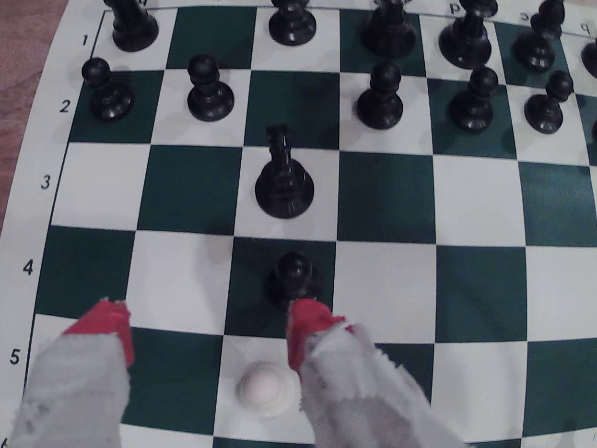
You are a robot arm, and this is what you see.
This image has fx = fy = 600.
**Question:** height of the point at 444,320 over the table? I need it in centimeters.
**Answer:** 0.0

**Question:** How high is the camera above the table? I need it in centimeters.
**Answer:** 20.8

